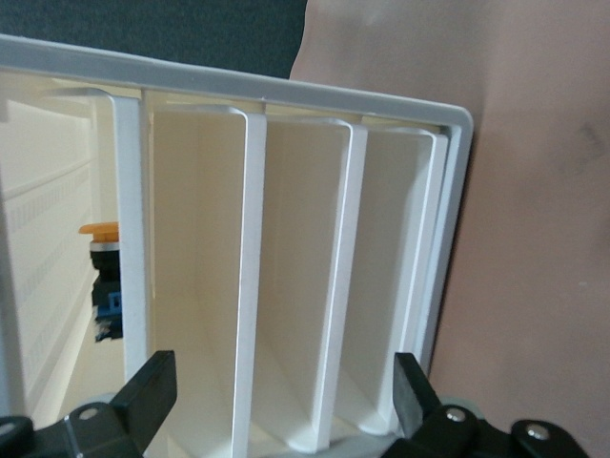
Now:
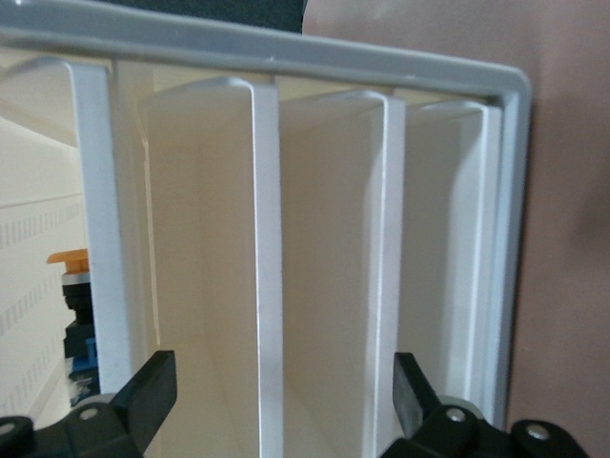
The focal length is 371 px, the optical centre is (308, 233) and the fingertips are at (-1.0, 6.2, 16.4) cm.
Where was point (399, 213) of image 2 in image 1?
[356, 216]
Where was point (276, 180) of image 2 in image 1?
[261, 188]
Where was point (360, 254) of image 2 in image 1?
[325, 242]
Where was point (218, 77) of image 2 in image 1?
[221, 105]
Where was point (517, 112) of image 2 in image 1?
[459, 142]
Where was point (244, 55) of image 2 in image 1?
[243, 95]
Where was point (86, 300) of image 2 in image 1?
[109, 264]
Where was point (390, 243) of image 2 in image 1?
[346, 238]
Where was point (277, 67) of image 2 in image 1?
[268, 102]
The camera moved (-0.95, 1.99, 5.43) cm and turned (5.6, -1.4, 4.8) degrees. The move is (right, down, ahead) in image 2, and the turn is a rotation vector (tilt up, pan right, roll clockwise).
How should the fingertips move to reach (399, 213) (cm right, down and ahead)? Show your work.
Match in image 1: (356, 216)
Lens distortion: small
With the camera's turn undone = (356, 216) rotated by (-5.6, 1.4, -4.8) degrees = (365, 248)
Shift in y = 248 − 213 = 35 px
Pixels from centre = 248 − 233 = 15 px
Depth = (focal length × move down − pixels from centre × move ahead) ÷ shift = (371 × 1.99 − 15 × 5.43) ÷ 35 = (738.29 − 81.45) ÷ 35 = 656.84 ÷ 35 = 18.8 cm
Right of the camera = (x − centre x) × depth ÷ focal length = (399 − 308) × 18.8 ÷ 371 = 4.6 cm
Down from the camera = (y − centre y) × depth ÷ focal length = (213 − 233) × 18.8 ÷ 371 = -1.0 cm
From the fingertips = (right, down, depth) − fingertips = (4.6, -1.0, 18.8) − (-1.0, 6.2, 16.4) = (5.6, -7.2, 2.4) cm
If I closed now, would that point be between the fingertips? no
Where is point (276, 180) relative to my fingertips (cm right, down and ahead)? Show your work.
Match in image 1: (261, 188)
Lens distortion: small
With the camera's turn undone = (261, 188) rotated by (-5.6, 1.4, -4.8) degrees = (268, 228)
Shift in y = 228 − 180 = 48 px
Pixels from centre = 228 − 233 = -5 px
Depth = (focal length × move down − pixels from centre × move ahead) ÷ shift = (371 × 1.99 − (-5) × 5.43) ÷ 48 = (738.29 − (-27.15)) ÷ 48 = 765.44 ÷ 48 = 15.9 cm
Right of the camera = (x − centre x) × depth ÷ focal length = (276 − 308) × 15.9 ÷ 371 = -1.4 cm
Down from the camera = (y − centre y) × depth ÷ focal length = (180 − 233) × 15.9 ÷ 371 = -2.3 cm
From the fingertips = (right, down, depth) − fingertips = (-1.4, -2.3, 15.9) − (-1.0, 6.2, 16.4) = (-0.4, -8.5, -0.5) cm
If I closed now, would that point be between the fingertips? no
